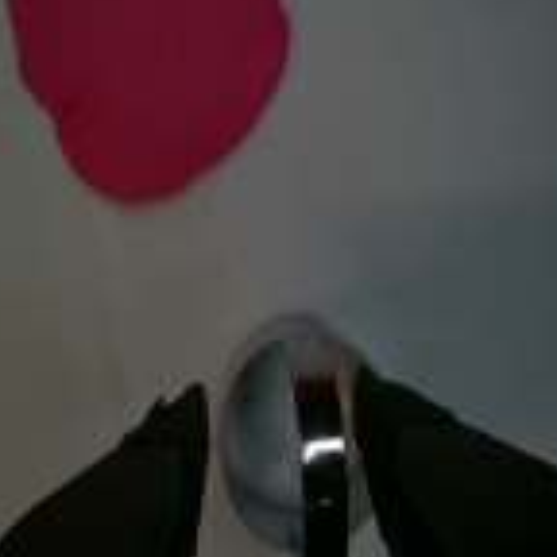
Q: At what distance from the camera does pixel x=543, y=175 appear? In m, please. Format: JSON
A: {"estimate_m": 0.218}
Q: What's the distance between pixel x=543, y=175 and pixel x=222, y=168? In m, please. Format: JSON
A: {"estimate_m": 0.112}
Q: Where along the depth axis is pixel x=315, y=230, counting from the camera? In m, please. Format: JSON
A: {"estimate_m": 0.215}
